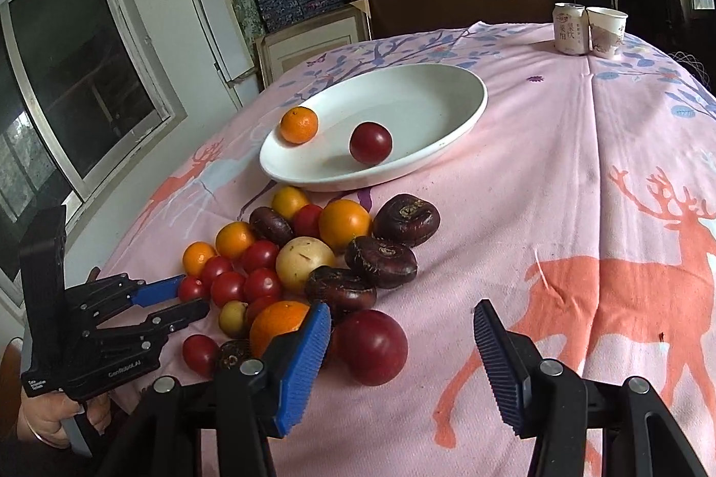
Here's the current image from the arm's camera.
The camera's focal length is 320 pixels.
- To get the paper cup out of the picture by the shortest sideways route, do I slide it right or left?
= right
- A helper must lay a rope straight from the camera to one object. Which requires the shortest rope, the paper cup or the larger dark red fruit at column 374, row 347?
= the larger dark red fruit
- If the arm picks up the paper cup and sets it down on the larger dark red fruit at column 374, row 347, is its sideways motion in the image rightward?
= no
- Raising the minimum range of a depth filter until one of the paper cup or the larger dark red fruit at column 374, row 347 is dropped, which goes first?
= the larger dark red fruit
